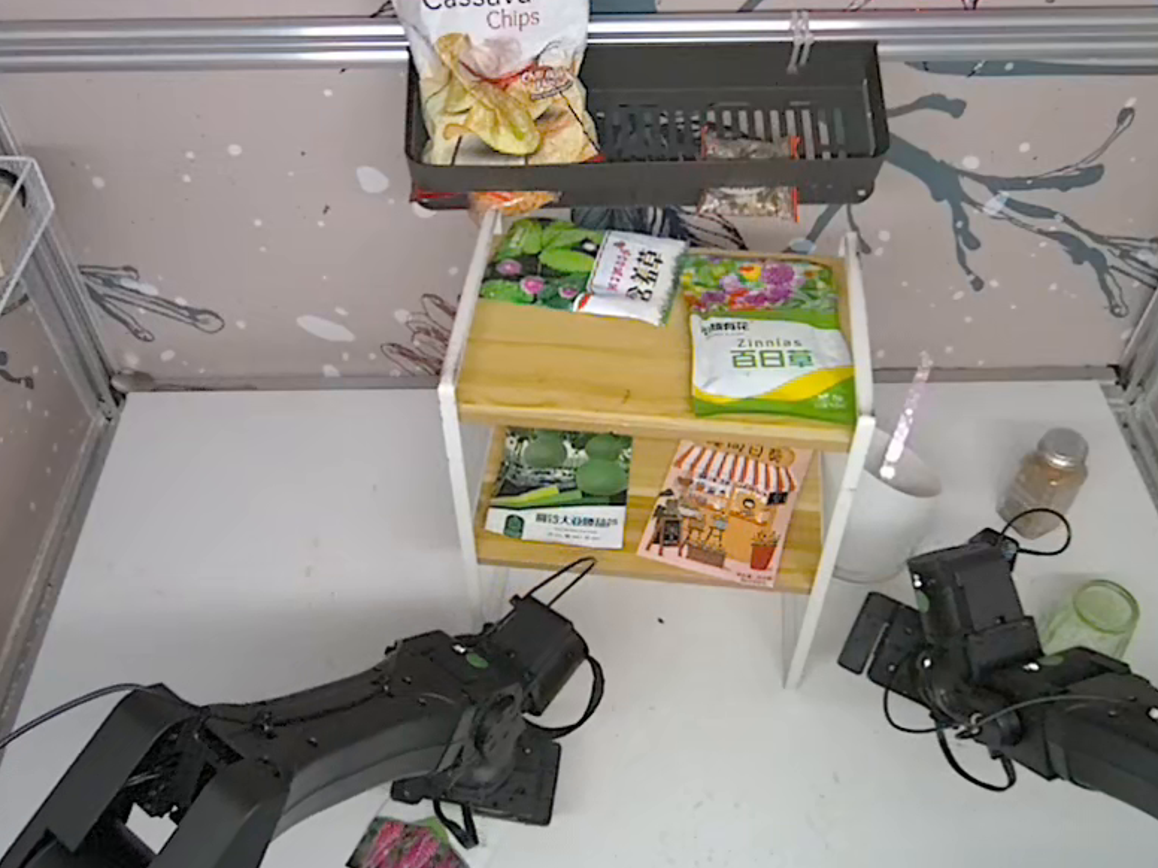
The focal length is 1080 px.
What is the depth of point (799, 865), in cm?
88.2
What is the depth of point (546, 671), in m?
0.761
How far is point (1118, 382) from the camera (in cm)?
126.7
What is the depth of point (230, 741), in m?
0.511
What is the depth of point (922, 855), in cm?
88.9
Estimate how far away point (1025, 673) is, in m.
0.676
